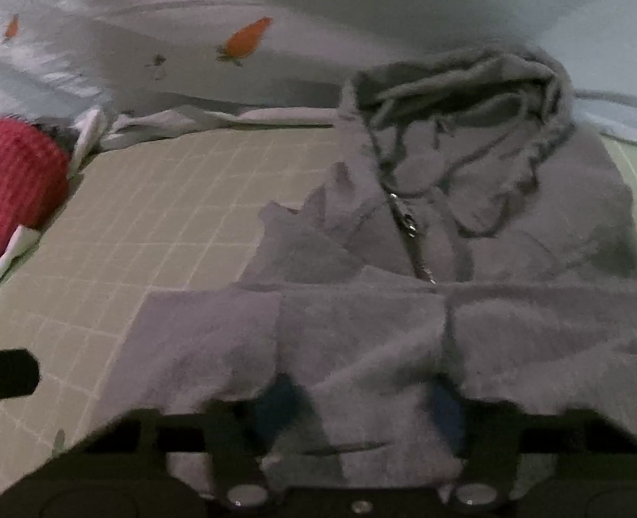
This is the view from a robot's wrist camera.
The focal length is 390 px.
Give a pixel on a grey hoodie, and its distance along the optical axis in centimetres. (462, 248), 20.7 cm
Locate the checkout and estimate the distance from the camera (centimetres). I can't tell, because I don't see any checkout.
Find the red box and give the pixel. I can't find the red box in this picture.
point (184, 192) or point (69, 309) nearer to camera
Answer in a sentence. Point (69, 309) is in front.
From the camera's viewpoint, is point (318, 180) closer in than point (592, 147)? Answer yes or no. no
